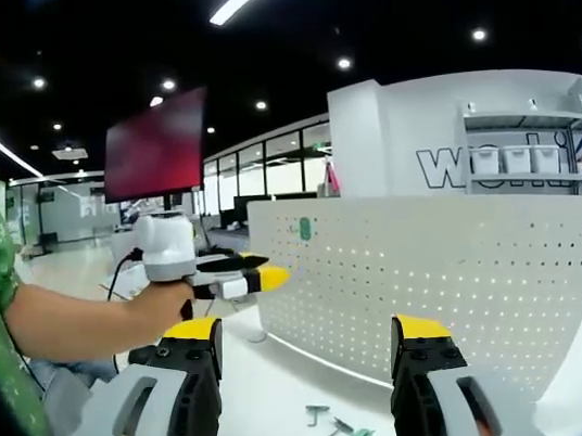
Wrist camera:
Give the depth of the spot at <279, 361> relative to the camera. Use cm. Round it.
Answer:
47 cm
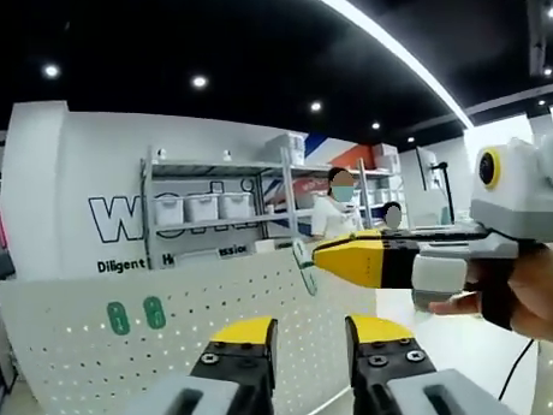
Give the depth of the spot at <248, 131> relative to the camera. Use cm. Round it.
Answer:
334 cm
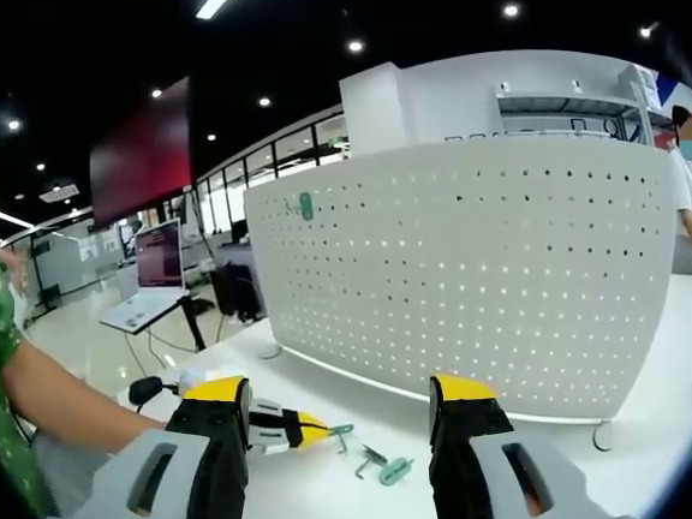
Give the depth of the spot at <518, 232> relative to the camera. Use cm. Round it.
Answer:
22 cm
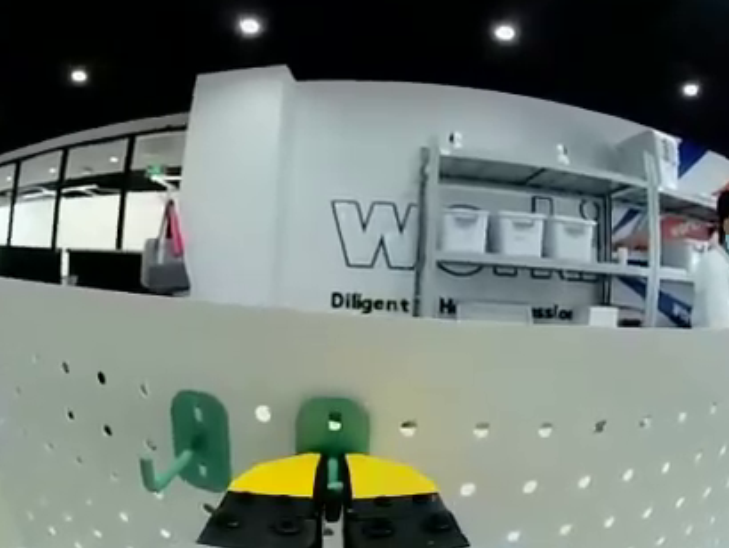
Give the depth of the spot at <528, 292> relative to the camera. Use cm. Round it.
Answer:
247 cm
